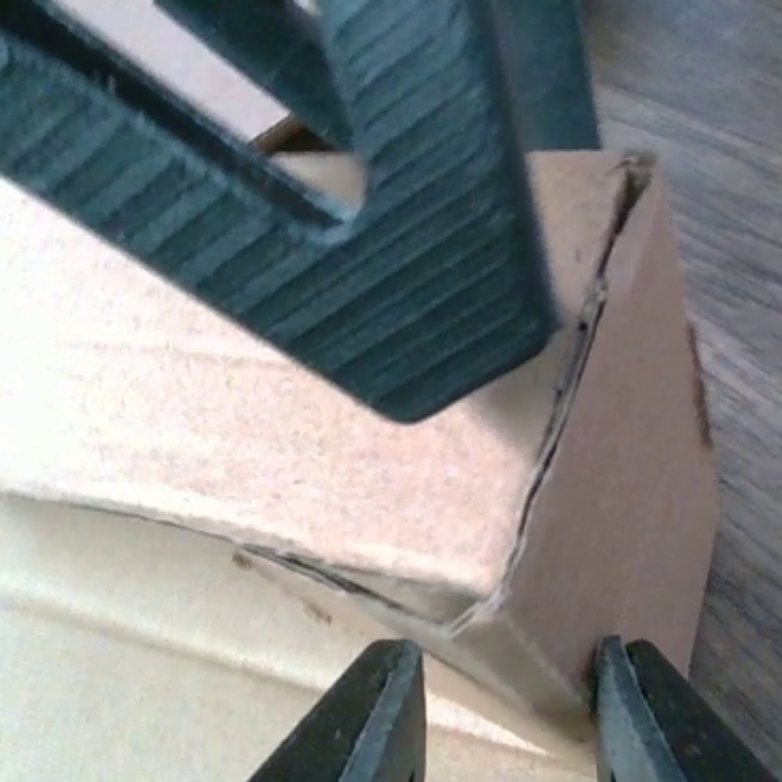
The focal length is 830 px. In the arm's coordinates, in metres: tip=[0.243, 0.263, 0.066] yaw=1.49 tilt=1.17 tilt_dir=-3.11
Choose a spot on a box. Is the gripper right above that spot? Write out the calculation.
Box: pixel (533, 523)
Spot straight below the gripper: (508, 690)
Gap right in the picture ≈ 0.011 m
Gap up in the picture ≈ 0.001 m
Picture right, in the arm's axes = (cos(yaw), sin(yaw)) = (cos(1.49), sin(1.49)) = (0.081, 0.997)
Picture up, in the arm's axes = (-sin(yaw), cos(yaw)) = (-0.997, 0.081)
Move = gap right · picture right + gap up · picture up = 0.011 · (0.081, 0.997) + 0.001 · (-0.997, 0.081) = (0.000, 0.011) m
New position = tip + move = (0.243, 0.263) + (0.000, 0.011) = (0.243, 0.274) m
Length of the move = √(0.000² + 0.011²) = 0.011 m
Lined up (within 0.02 m)? 0.011 < 0.02, so yes
